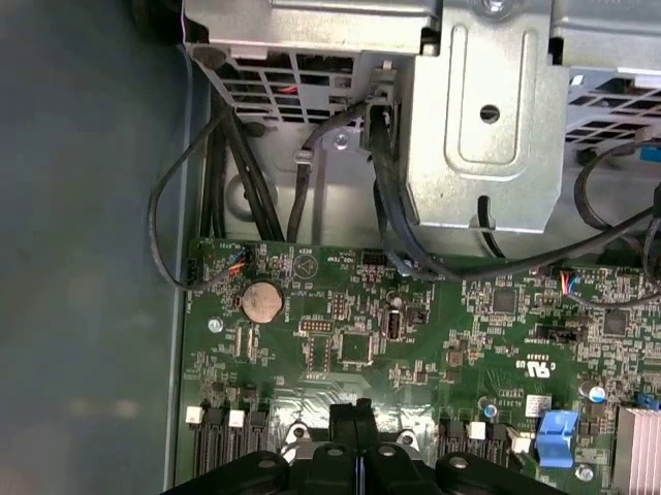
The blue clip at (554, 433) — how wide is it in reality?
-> 1.7cm
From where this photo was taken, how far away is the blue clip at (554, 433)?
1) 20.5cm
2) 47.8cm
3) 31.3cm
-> 1
